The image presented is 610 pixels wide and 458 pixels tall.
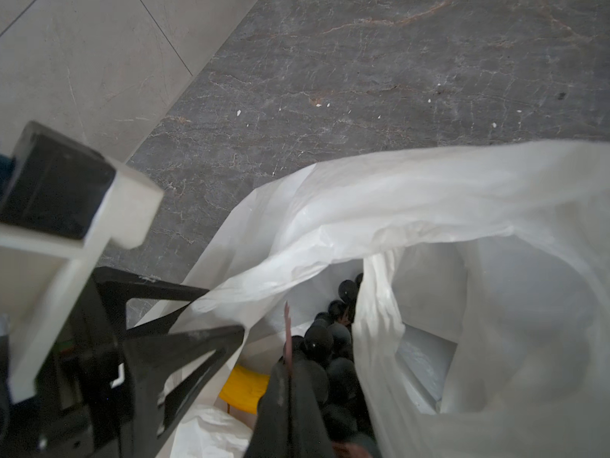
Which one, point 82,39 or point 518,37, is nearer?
point 518,37

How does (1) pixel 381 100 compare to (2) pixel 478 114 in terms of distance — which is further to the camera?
(1) pixel 381 100

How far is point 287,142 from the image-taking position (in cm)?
35.2

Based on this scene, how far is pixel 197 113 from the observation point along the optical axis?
429 millimetres

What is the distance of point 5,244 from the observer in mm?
79

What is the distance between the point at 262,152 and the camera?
35.9cm

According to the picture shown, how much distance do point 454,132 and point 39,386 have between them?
1.205ft

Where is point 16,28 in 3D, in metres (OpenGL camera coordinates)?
(-0.399, 0.261, -0.333)

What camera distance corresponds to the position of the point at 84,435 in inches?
3.67

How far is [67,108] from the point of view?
1.342 ft

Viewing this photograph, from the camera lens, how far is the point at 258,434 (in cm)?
6.2

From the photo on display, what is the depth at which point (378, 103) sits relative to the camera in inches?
13.12

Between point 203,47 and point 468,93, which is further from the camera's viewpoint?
point 203,47

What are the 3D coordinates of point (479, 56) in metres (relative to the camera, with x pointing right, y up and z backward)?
(0.207, 0.193, -0.317)

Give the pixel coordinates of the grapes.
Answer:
(333, 344)

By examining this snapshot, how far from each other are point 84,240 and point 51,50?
477mm

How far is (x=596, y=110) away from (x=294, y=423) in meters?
0.376

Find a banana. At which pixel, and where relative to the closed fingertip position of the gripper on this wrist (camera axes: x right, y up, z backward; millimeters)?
(244, 390), offset (-48, -84, -132)

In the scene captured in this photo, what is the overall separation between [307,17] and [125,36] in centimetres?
31.5
